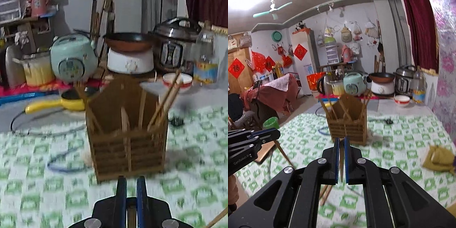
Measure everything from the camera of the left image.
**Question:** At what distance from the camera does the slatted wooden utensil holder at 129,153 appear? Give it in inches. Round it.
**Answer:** around 16 in

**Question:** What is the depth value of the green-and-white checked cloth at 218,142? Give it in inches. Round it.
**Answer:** around 21 in

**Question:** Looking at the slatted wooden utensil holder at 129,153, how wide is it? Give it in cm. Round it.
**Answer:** around 14 cm

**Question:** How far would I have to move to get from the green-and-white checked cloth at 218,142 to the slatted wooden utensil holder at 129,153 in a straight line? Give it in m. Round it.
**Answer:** around 0.26 m

